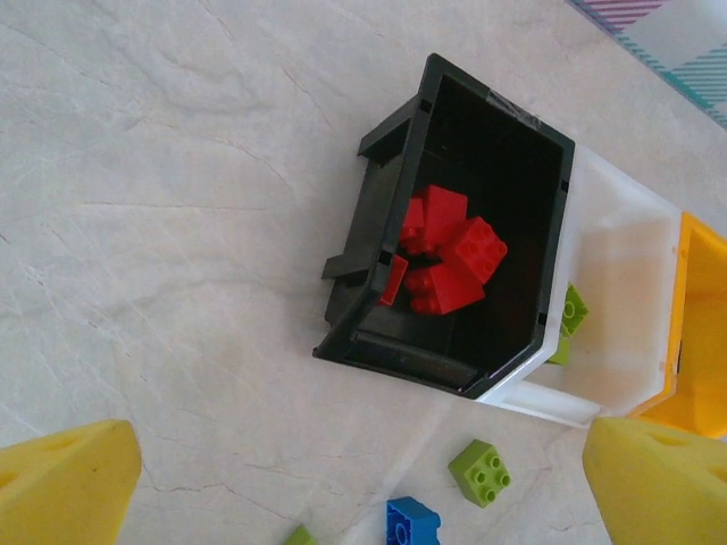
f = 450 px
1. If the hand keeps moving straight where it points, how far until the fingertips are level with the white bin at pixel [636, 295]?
22.9cm
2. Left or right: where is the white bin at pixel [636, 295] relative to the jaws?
Right
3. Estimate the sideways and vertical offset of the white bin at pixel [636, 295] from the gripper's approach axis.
21.5cm right; 9.2cm down
